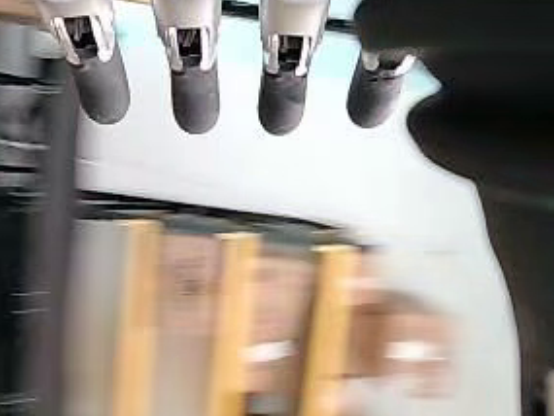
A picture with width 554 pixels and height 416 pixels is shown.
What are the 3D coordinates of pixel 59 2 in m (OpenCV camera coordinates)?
(-0.051, -0.048, 0.137)

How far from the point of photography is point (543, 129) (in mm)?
76

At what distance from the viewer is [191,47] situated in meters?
0.161

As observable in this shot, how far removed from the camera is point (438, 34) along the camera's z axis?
0.073 meters

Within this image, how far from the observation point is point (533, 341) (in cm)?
10.2

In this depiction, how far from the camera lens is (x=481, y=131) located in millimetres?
82

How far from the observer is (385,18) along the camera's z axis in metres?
0.078

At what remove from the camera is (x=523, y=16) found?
0.065 m

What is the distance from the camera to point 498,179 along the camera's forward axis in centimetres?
8.2

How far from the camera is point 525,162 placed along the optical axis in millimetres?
78
